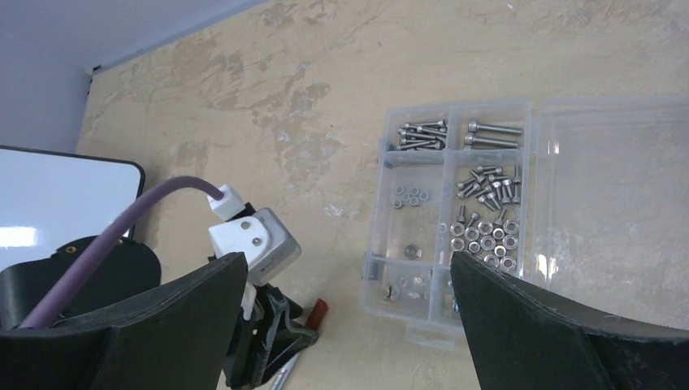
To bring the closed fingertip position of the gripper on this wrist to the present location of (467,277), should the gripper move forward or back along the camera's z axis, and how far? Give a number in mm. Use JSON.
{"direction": "back", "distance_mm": 31}

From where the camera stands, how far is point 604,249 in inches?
10.94

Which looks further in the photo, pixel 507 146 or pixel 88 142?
pixel 88 142

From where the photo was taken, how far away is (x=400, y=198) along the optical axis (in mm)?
363

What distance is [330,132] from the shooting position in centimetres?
42.8

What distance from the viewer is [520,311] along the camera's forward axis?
0.085 m

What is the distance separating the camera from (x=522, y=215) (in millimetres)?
304

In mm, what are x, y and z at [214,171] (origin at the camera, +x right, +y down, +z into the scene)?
(-198, -41, 507)

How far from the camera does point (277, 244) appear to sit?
0.242 m

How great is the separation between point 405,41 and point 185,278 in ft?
1.277

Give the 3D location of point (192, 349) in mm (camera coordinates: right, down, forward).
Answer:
(-42, 40, 94)

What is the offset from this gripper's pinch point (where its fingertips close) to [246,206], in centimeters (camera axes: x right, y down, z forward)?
(-7.5, -2.1, 11.2)

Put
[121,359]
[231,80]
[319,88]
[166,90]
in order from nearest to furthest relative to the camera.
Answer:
[121,359], [319,88], [231,80], [166,90]

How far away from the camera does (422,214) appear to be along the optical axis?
35.1 cm

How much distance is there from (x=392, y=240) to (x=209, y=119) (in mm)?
356

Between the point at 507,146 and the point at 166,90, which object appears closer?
the point at 507,146

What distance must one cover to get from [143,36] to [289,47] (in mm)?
380

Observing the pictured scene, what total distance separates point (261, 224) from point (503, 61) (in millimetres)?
287

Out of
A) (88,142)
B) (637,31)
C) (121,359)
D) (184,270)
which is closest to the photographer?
(121,359)

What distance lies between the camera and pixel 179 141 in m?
0.561

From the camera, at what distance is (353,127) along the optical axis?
1.360 ft

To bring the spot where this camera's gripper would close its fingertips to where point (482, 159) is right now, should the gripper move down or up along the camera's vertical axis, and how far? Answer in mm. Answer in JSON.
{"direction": "up", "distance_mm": 63}

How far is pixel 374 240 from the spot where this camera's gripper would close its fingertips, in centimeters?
21.3

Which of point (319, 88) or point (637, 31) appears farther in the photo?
point (319, 88)

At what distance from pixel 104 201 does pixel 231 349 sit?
1.272 ft

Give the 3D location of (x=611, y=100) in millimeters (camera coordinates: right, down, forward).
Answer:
(223, -86, 299)

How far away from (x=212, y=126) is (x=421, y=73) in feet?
1.056
